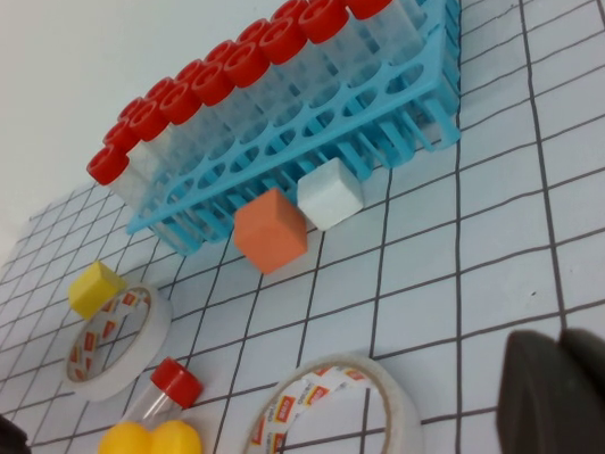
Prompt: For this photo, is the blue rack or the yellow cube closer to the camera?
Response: the blue rack

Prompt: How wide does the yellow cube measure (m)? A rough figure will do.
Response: 0.04 meters

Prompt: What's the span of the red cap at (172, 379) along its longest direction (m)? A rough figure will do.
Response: 0.03 meters

